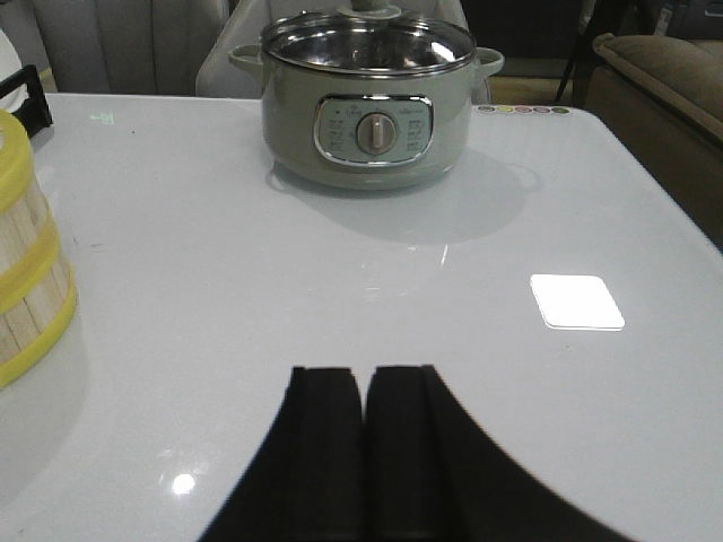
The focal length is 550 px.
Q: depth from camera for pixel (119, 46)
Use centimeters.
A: 141.0 centimeters
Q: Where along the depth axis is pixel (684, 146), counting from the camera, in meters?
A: 1.208 meters
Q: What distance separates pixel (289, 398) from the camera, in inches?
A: 4.0 inches
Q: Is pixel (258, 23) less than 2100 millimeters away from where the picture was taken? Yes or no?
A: yes
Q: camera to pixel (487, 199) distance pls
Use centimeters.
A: 62.3 centimeters
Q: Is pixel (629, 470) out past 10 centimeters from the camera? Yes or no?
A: yes
